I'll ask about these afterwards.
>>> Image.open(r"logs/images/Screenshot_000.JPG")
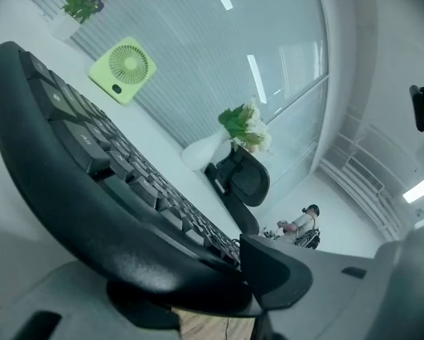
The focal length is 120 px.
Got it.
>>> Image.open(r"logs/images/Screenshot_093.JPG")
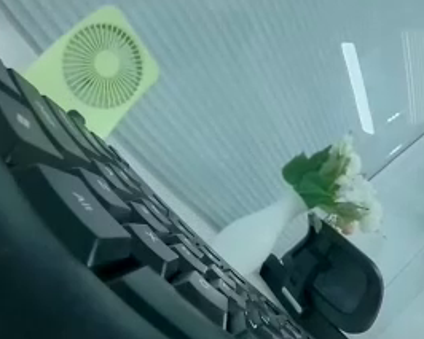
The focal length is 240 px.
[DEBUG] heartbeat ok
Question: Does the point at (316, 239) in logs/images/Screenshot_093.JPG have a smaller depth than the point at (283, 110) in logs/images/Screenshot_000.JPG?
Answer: yes

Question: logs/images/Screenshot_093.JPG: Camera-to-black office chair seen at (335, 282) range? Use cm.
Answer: 42.4

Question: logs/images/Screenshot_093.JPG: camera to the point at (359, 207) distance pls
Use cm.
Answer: 36.5

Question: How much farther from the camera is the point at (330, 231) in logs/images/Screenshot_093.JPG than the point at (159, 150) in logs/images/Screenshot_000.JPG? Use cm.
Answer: 14.6

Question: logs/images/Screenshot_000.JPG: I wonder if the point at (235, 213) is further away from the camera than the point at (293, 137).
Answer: no

